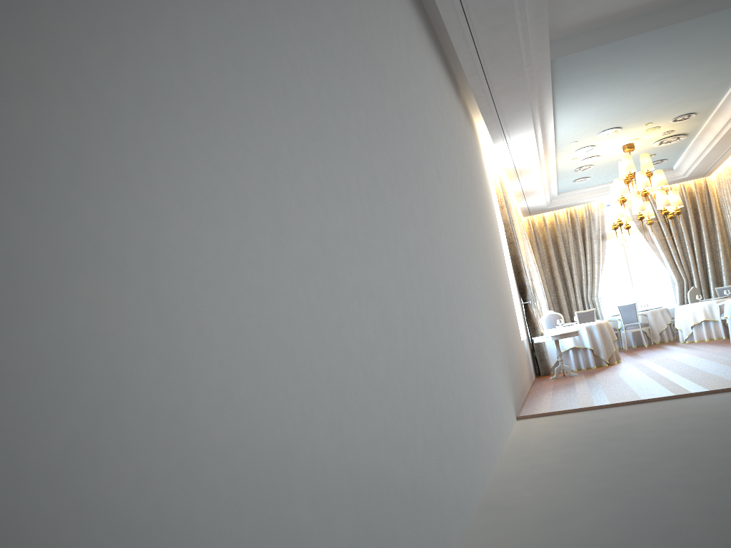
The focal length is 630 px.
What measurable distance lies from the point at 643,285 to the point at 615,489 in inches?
856

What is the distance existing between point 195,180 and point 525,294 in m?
11.5

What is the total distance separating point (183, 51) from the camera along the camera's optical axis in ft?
5.09

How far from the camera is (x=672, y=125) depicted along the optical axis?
12293mm

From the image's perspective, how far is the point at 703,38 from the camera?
27.4ft

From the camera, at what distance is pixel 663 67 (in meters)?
9.16

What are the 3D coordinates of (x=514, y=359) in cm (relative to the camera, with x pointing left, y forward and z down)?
(-201, 853, 116)

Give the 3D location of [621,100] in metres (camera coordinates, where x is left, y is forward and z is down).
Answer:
(-4.16, 10.29, -2.83)

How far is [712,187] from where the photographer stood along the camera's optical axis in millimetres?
17083

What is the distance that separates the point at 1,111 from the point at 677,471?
4158mm

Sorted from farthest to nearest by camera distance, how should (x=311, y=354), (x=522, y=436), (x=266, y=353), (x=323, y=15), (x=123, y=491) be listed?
(x=522, y=436) > (x=323, y=15) > (x=311, y=354) > (x=266, y=353) > (x=123, y=491)

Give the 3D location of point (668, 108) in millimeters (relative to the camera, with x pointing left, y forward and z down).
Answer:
(-5341, 11157, -2925)

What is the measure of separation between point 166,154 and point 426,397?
2.20 m

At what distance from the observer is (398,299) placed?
311cm

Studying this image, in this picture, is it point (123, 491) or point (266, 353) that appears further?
point (266, 353)

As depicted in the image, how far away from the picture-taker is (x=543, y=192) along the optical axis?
50.0ft

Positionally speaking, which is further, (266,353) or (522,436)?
(522,436)

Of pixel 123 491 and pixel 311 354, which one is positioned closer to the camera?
pixel 123 491

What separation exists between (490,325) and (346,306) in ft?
14.8

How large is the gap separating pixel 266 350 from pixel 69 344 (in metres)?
0.69

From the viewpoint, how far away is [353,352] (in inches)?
90.7

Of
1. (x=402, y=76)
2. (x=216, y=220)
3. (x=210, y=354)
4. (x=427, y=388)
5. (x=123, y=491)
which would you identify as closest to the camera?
(x=123, y=491)

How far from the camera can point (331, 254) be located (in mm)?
2293
